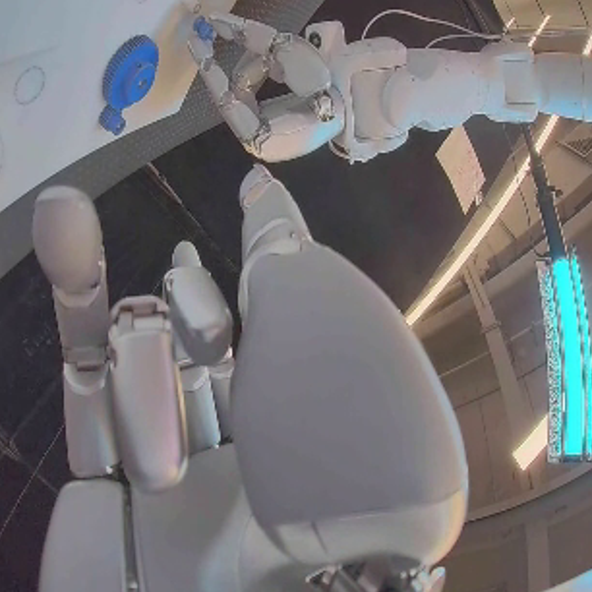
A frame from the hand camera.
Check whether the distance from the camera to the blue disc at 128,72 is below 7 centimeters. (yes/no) no
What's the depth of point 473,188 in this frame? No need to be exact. 110 centimeters
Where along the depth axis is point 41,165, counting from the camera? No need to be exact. 14 centimeters
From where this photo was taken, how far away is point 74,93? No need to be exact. 13 centimeters
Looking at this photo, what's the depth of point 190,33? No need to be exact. 21 centimeters
